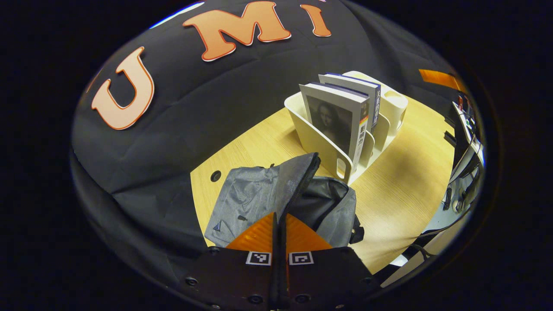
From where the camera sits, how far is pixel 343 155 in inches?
9.82

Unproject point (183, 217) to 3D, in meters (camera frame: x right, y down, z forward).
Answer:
(-0.481, 0.353, 0.546)

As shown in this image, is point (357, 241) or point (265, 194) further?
point (265, 194)

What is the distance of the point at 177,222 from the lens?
1.788 feet

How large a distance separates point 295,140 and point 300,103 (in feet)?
0.576

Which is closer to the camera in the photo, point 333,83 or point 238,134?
point 333,83

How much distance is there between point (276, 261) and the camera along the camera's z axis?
62 millimetres

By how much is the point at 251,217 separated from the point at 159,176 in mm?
524

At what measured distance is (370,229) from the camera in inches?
9.23

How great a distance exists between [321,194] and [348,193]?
0.212ft

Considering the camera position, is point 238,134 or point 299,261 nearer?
point 299,261

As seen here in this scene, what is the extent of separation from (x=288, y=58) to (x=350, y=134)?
480 millimetres

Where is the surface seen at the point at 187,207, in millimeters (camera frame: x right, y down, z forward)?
(-456, 286, 568)

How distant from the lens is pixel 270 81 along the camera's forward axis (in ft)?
1.602

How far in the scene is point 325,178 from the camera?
1.051ft

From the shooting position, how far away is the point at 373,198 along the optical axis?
11.01 inches

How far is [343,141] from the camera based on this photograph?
10.99 inches
